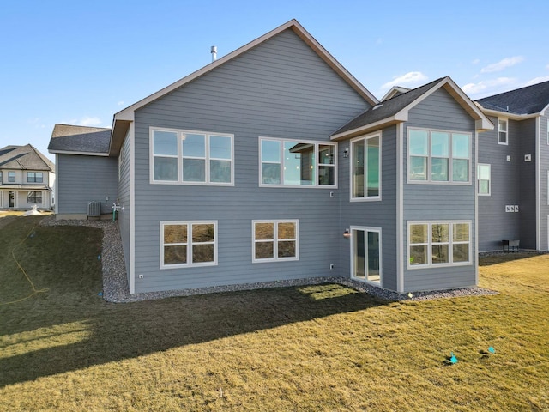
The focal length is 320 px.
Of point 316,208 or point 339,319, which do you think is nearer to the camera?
point 339,319

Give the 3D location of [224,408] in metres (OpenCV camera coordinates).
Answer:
(-0.64, 2.58, 4.02)

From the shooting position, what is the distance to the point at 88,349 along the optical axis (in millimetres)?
5691

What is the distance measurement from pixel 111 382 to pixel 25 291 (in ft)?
23.3

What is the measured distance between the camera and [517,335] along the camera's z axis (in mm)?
6449

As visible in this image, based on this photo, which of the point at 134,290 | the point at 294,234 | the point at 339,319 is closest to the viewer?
the point at 339,319

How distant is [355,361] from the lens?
5.34 metres

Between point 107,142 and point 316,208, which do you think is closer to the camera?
point 316,208

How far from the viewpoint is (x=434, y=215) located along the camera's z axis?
9.95 metres

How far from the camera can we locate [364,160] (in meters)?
10.8

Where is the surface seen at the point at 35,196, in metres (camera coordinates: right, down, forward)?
(-27.77, -1.15, 36.69)

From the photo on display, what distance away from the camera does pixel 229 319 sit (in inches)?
290

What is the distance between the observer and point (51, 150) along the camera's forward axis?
15.8 metres

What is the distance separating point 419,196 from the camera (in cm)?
973

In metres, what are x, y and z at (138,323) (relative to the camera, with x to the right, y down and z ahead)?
(-3.06, 2.64, 7.11)

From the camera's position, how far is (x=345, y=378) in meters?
4.78

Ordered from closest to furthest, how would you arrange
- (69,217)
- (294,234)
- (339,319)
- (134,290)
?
(339,319)
(134,290)
(294,234)
(69,217)

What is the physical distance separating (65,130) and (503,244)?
87.0ft

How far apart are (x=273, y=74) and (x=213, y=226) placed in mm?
5707

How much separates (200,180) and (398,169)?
6165mm

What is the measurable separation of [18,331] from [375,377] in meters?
7.07

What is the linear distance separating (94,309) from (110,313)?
0.65 m

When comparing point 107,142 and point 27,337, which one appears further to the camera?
point 107,142
